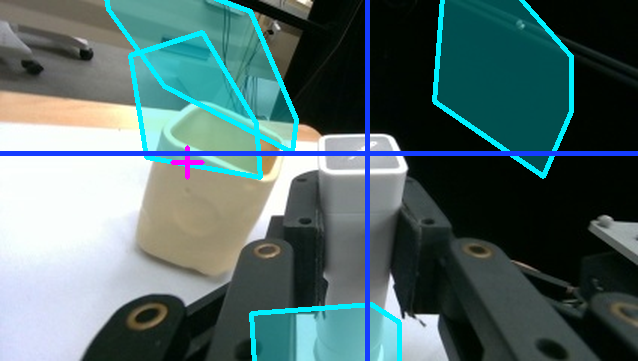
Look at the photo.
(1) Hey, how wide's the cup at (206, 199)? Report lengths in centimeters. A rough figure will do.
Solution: 8
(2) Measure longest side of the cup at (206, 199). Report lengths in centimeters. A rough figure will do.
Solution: 13
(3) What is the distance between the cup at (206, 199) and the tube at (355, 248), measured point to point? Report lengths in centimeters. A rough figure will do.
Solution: 16
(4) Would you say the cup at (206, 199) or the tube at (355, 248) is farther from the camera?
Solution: cup
